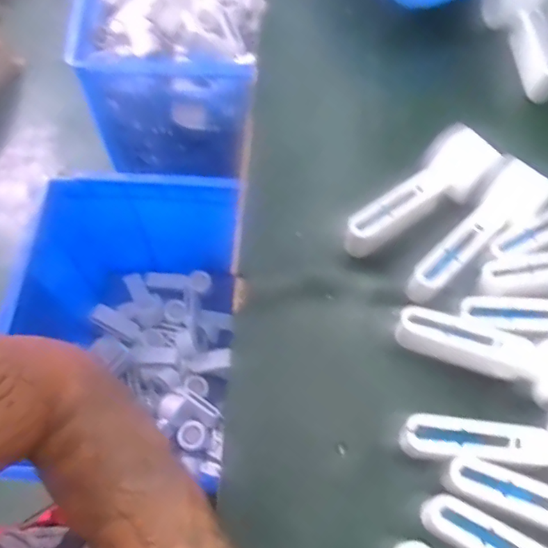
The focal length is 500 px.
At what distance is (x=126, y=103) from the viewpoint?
105.1 centimetres

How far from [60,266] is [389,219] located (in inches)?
31.55

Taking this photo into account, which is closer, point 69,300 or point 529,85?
point 529,85

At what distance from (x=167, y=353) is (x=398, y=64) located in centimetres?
70.6

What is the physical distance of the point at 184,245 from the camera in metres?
1.07

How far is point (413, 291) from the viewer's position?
412mm

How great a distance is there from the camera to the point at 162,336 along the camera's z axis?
108.2 centimetres

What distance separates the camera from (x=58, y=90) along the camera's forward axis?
139.0 cm

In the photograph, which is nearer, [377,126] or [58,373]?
[58,373]

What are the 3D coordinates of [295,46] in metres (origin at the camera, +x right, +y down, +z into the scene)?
(0.023, -0.236, 0.523)

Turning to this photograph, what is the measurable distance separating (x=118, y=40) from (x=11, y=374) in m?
0.93

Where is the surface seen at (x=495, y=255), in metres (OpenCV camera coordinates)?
(0.184, -0.015, 0.414)

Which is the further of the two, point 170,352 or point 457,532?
point 170,352

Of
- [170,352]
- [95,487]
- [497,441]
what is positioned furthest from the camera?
[170,352]

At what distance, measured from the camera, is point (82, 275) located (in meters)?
1.07

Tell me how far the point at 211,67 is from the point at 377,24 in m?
0.55

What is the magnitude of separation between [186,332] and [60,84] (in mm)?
819

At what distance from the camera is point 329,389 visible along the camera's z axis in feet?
1.33

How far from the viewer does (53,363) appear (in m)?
0.31

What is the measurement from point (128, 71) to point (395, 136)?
2.127 ft

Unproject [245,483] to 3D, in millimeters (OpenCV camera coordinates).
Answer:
(-22, 164, 389)

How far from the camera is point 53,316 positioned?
1.09 m

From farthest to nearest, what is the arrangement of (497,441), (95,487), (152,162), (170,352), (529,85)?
(152,162)
(170,352)
(529,85)
(497,441)
(95,487)
